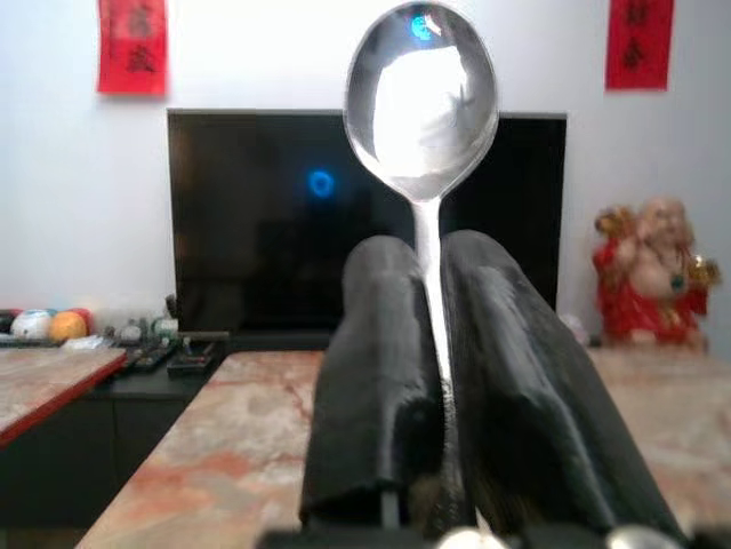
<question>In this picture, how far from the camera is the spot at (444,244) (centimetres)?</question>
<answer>9.5</answer>
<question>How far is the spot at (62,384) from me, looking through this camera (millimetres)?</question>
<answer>784</answer>
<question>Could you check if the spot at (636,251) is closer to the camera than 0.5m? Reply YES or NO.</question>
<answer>NO</answer>
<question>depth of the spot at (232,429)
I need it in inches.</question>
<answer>22.7</answer>
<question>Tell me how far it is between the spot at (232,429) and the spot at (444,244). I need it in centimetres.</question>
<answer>55.3</answer>
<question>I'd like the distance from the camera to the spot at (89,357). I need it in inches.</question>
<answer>39.8</answer>
